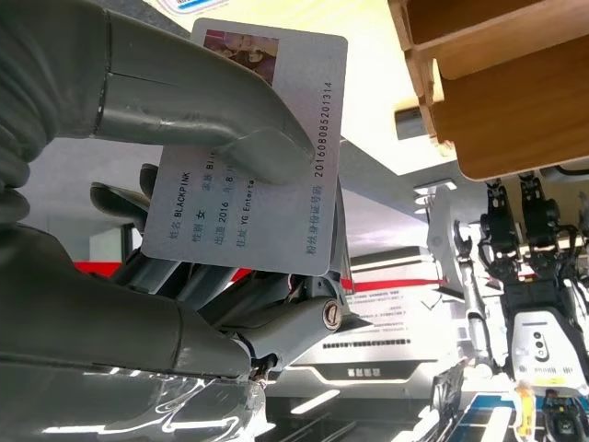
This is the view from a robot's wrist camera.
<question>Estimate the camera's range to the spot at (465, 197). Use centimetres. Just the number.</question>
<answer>377.9</answer>
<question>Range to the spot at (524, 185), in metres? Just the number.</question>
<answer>2.066</answer>
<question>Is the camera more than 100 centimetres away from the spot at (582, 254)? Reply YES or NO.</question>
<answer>YES.</answer>
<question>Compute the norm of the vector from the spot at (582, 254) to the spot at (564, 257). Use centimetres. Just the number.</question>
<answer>8.6</answer>
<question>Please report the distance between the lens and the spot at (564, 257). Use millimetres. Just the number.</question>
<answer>1879</answer>
